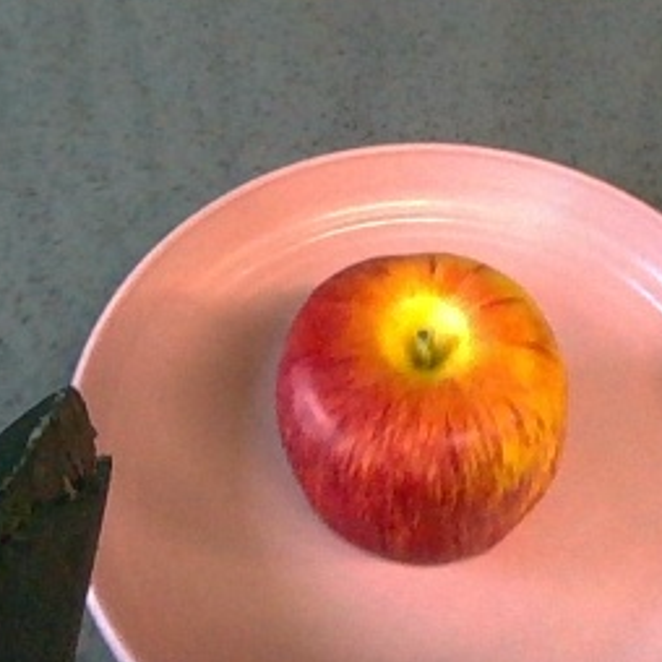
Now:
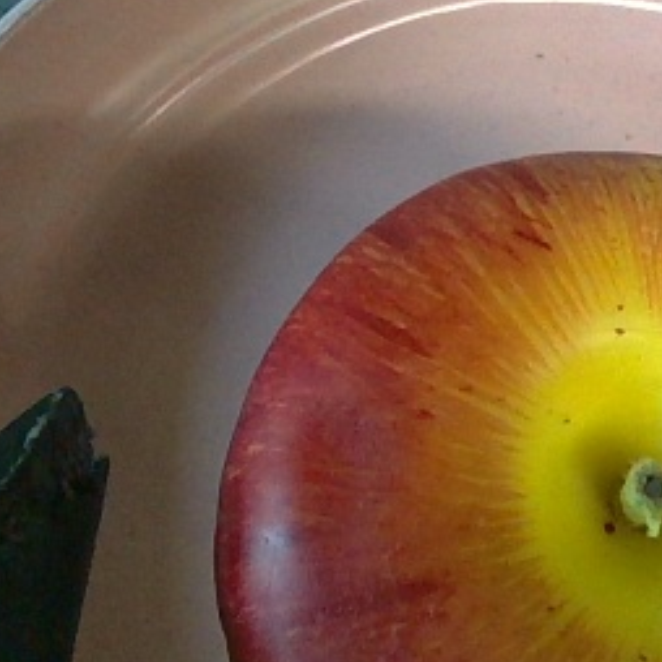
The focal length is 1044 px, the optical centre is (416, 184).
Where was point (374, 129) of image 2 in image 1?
hidden
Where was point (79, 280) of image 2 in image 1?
[192, 361]
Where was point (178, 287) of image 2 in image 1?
[237, 367]
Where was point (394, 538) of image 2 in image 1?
[341, 349]
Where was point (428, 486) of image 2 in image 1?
[351, 335]
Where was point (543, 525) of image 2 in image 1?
[387, 344]
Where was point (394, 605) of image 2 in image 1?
[342, 366]
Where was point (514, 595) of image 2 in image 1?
[379, 360]
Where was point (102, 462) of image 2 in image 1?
on the gripper
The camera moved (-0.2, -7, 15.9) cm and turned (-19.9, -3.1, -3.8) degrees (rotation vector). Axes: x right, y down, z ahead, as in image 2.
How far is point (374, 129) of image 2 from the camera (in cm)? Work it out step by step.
Match in image 1: hidden, so can't triangulate
Estimated depth ~ 15.4 cm
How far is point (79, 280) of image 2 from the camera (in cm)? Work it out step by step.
Match in image 1: (192, 361)
Lens distortion: small
Without the rotation = (192, 361) rotated by (19.9, 3.1, 3.8) degrees = (251, -18)
Disparity in y = -18 - 280 = -298 px
Pixels from centre = -18 - 184 = -202 px
Depth = (focal length * move down - pixels from centre * move ahead) / disparity = (1044 * (-7) - (-202) * 15.9) / (-298) = (-7308 - (-3211.8)) / (-298) = -4096.2 / (-298) = 13.7 cm
